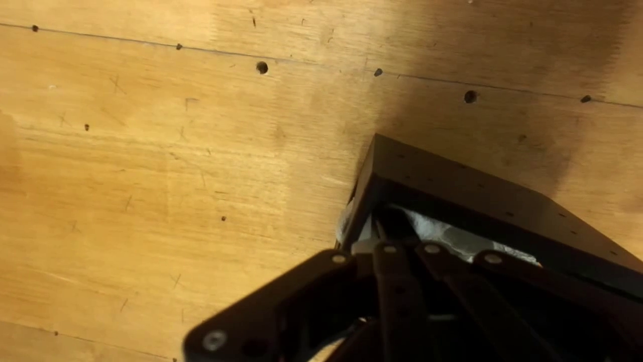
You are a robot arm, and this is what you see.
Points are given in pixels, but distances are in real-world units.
Question: So how far is the spot at pixel (x=129, y=157) from the spot at pixel (x=120, y=48)? No need to be exact.
Answer: 4 inches

Question: Ranking the spot at pixel (x=242, y=316) and the spot at pixel (x=120, y=48) by distance from the camera, which comes out farther?
Answer: The spot at pixel (x=120, y=48)

Question: Estimate the true distance between the spot at pixel (x=136, y=107) and the spot at pixel (x=175, y=248). No need to be exact.
Answer: 5 inches

Question: What's the distance to the spot at pixel (x=420, y=199) from the camera position? No need to be exact.
Answer: 6 inches

Question: At what distance from the camera does the spot at pixel (x=84, y=235) appear? No need to be exact.
Answer: 14 inches

Question: Please tell me the depth of the spot at pixel (x=175, y=248) as seen from the camera. No need to be exact.
Answer: 14 inches

Question: Calculate the distance from the spot at pixel (x=420, y=199) to the spot at pixel (x=242, y=316). No need to be exact.
Answer: 4 inches

